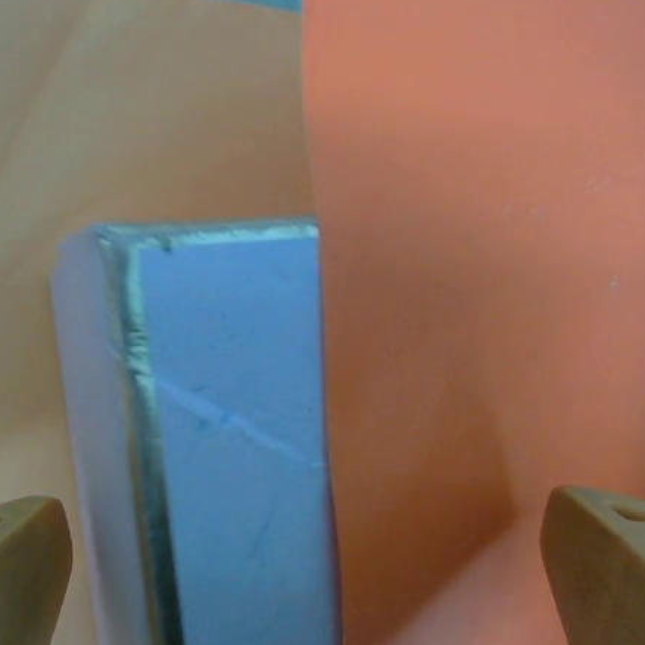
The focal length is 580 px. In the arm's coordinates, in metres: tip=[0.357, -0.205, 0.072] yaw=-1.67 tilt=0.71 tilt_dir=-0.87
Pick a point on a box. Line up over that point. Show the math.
Box: at (221, 443)
Going straight down, the gripper lands at: (300, 516)
Gap right in the image: about -0.021 m
Gap up in the image: about 0.017 m
Image right, in the arm's axes = (cos(yaw), sin(yaw)) = (cos(-1.67), sin(-1.67)) = (-0.099, -0.995)
Image up, in the arm's axes = (-sin(yaw), cos(yaw)) = (0.995, -0.099)
Move = gap right * image right + gap up * image up = -0.021 * (-0.099, -0.995) + 0.017 * (0.995, -0.099) = (0.019, 0.019) m
Target = tip + move = (0.357, -0.205) + (0.019, 0.019) = (0.376, -0.186) m
Length of the move = sqrt(0.019^2 + 0.019^2) = 0.027 m
Lined up to begin with (within 0.02 m)? 0.027 >= 0.02, so no
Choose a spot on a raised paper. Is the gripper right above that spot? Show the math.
Raised paper: at (522, 251)
Going straight down, the gripper lands at: (300, 516)
Gap right in the image: about 0.044 m
Gap up in the image: about 0.047 m
Image right, in the arm's axes = (cos(yaw), sin(yaw)) = (cos(-1.67), sin(-1.67)) = (-0.099, -0.995)
Image up, in the arm's axes = (-sin(yaw), cos(yaw)) = (0.995, -0.099)
Move = gap right * image right + gap up * image up = 0.044 * (-0.099, -0.995) + 0.047 * (0.995, -0.099) = (0.042, -0.048) m
Target = tip + move = (0.357, -0.205) + (0.042, -0.048) = (0.399, -0.253) m
Length of the move = sqrt(0.042^2 + (-0.048)^2) = 0.064 m
Lined up (within 0.02 m)? 0.064 >= 0.02, so no
